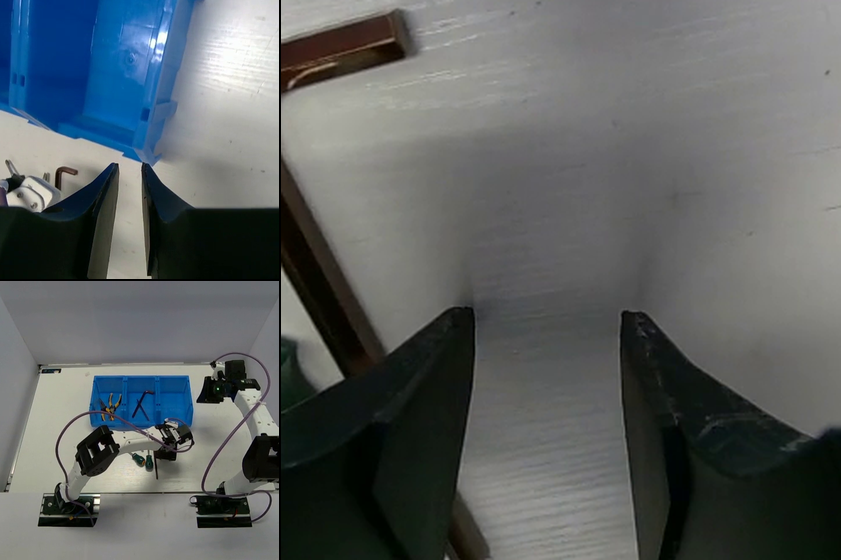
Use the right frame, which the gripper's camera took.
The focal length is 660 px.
<question>Check the distance from my fingertips to the hex key at (294, 211). Use centimeters.</question>
<answer>around 5.8cm</answer>
